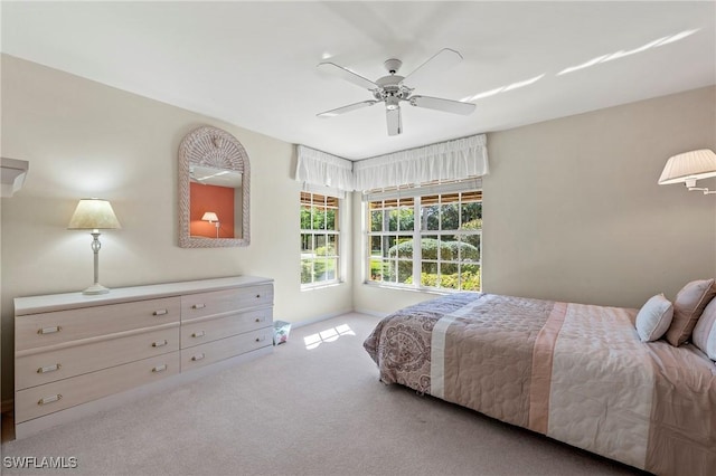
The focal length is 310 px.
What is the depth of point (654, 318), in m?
1.957
